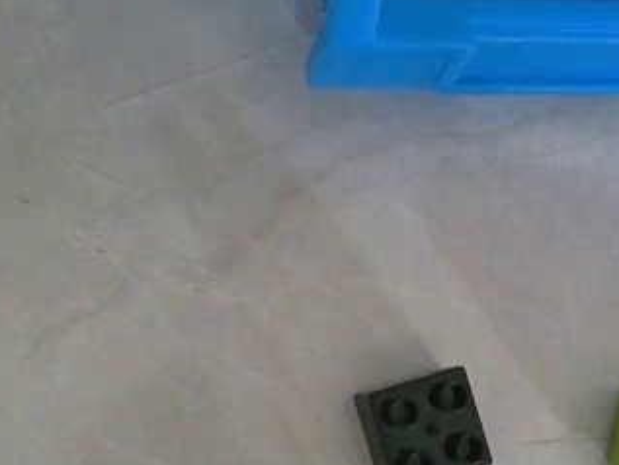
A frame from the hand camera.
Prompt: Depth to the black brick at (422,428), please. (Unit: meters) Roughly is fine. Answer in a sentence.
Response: From the viewpoint of this photo, the black brick at (422,428) is 0.22 m away.

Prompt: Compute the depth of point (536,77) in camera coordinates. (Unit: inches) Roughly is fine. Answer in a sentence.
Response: Point (536,77) appears at a camera distance of 9 in.

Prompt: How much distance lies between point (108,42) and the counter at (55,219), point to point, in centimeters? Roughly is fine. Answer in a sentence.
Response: The distance from point (108,42) to the counter at (55,219) is 6 cm.

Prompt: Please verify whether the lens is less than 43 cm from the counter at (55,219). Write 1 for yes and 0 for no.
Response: 1

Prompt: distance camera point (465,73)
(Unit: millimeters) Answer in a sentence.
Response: The camera is separated from point (465,73) by 231 mm.

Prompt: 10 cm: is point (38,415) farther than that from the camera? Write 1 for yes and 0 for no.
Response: 1

